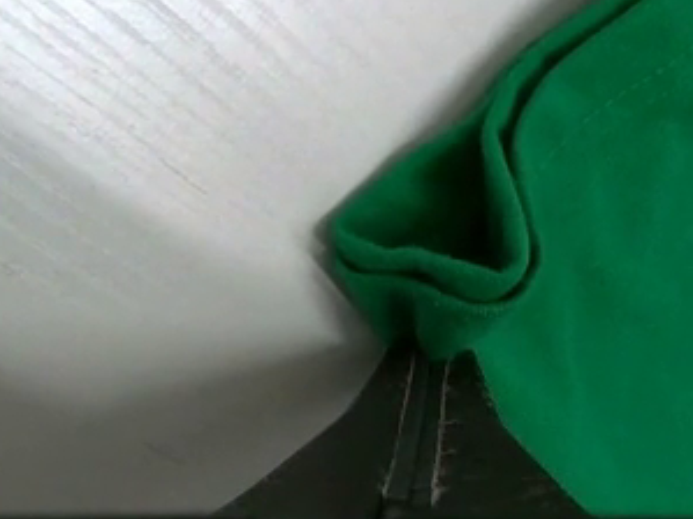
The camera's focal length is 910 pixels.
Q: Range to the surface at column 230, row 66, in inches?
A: 4.6 inches from the camera.
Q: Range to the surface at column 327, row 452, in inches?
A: 3.8 inches from the camera.
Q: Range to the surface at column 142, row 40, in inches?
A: 4.3 inches from the camera.
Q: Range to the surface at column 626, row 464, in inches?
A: 7.7 inches from the camera.
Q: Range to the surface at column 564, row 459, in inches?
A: 7.1 inches from the camera.
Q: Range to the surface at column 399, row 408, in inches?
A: 4.4 inches from the camera.
